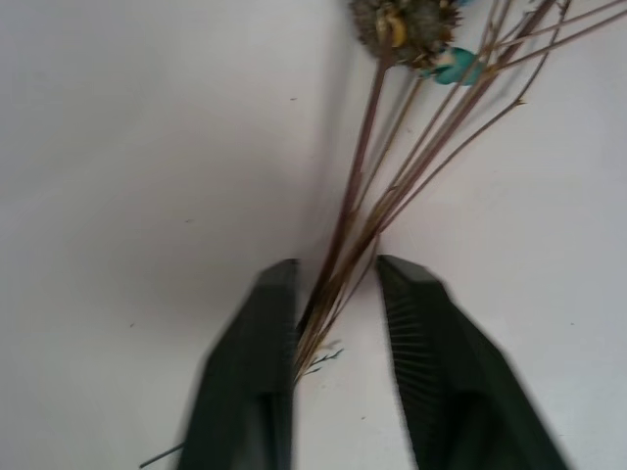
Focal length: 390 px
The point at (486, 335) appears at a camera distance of 0.07 m.
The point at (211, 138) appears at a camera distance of 0.10 m.
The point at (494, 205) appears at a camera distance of 0.11 m.
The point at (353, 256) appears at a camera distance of 0.11 m.
